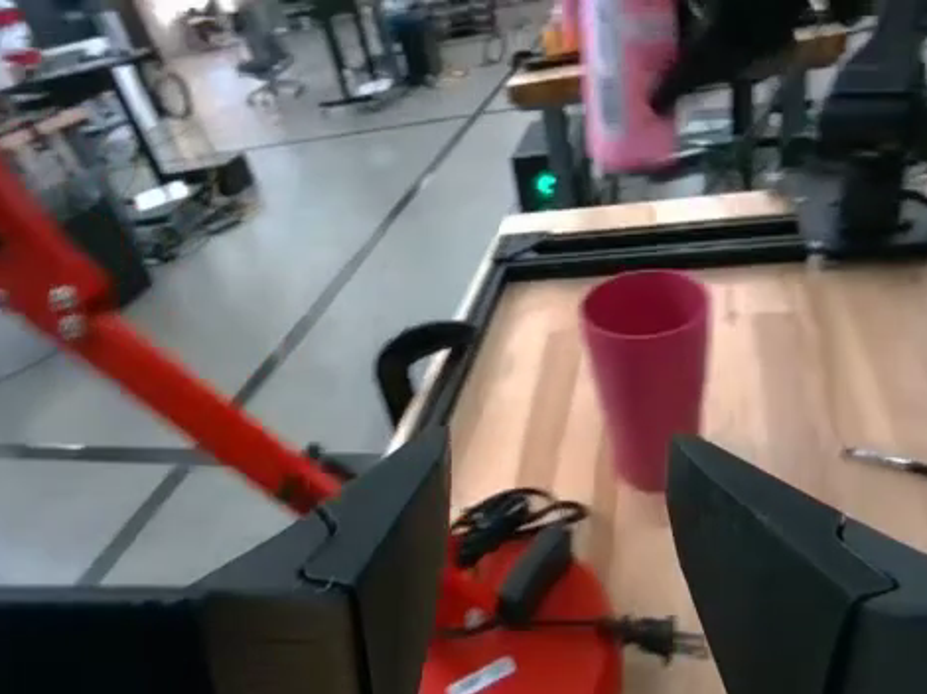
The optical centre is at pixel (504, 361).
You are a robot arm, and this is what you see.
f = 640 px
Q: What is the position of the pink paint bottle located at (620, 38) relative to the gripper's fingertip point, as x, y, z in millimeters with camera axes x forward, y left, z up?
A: 237, -54, 194
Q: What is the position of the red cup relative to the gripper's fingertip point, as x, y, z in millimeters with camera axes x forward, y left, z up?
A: 301, -81, 52
